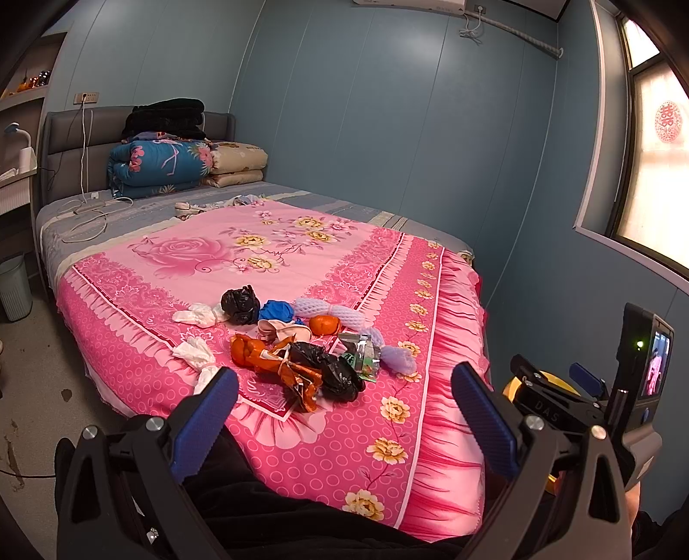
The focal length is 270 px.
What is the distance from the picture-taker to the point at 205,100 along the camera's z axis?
1802 millimetres

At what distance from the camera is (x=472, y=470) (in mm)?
276

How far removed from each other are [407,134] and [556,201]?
1109 millimetres

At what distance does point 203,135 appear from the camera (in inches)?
55.61

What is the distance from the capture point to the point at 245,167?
1833 millimetres

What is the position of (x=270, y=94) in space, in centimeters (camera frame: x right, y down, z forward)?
(-66.4, -169.5, 191.8)

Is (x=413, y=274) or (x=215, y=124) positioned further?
(x=215, y=124)

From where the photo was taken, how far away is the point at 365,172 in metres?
1.888

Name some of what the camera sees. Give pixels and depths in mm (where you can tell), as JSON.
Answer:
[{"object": "blue wad", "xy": [277, 310], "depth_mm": 499}, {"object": "orange fruit", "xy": [325, 324], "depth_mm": 503}, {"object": "grey wastebasket", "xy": [14, 287]}, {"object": "pink bedspread", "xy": [275, 254], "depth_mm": 810}, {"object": "black bag", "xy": [329, 373], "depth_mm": 345}, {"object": "window", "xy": [660, 142]}]

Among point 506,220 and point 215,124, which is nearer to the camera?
point 506,220

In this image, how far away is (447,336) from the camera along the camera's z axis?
1.939ft

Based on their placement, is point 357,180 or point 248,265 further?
point 357,180

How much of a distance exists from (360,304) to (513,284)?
1.262 meters

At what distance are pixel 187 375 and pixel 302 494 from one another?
0.775 feet

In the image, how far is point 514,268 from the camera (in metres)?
1.478

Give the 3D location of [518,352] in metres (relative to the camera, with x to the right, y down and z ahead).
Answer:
(0.803, 0.324, 1.004)

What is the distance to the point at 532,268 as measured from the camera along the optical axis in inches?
46.78

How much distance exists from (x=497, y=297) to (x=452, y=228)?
58.6cm
